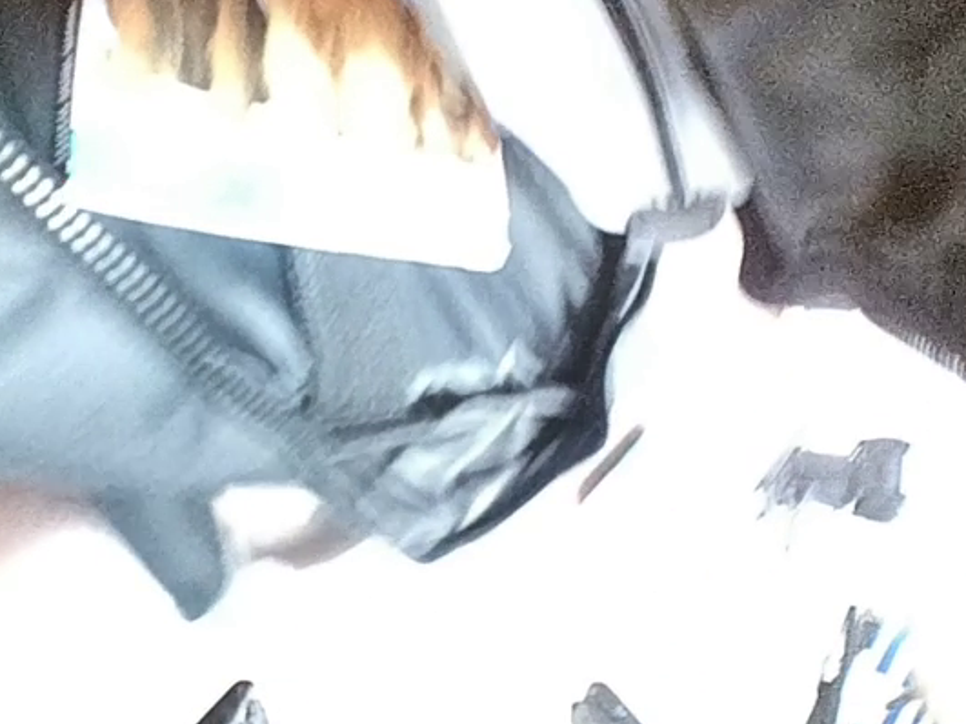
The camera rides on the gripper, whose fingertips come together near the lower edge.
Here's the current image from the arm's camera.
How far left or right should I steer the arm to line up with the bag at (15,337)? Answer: left by 0.103 metres
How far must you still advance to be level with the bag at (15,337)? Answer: approximately 0.064 metres
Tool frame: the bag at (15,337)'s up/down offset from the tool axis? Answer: up by 0.048 metres
